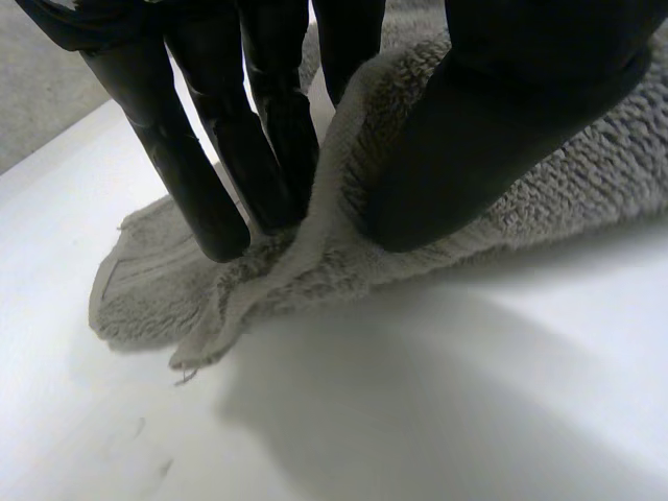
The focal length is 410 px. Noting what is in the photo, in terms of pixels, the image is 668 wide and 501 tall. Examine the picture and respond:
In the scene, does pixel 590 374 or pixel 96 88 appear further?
pixel 96 88

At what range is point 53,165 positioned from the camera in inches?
19.70

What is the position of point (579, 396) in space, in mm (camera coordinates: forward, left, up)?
(121, -73, -42)

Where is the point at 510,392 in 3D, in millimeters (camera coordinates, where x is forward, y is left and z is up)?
(127, -55, -43)

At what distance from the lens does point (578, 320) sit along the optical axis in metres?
0.134

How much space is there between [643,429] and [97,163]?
0.499 meters

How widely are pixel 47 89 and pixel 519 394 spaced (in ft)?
2.208

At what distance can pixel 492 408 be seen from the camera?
125mm

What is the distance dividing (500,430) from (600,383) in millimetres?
34

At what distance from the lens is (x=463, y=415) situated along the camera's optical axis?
4.94 inches

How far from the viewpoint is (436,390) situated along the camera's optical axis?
0.133 metres

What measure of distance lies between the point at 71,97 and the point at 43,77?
1.47 inches

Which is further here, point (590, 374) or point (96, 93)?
point (96, 93)

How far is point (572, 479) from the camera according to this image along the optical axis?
0.107 m

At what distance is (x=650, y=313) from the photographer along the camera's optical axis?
0.130 metres

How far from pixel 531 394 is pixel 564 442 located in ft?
0.049

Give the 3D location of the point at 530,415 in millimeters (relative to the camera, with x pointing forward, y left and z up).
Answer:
(122, -59, -49)

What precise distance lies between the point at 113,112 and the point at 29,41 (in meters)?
0.127

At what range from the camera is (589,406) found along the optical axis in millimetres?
119

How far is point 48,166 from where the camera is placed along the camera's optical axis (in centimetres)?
50.4
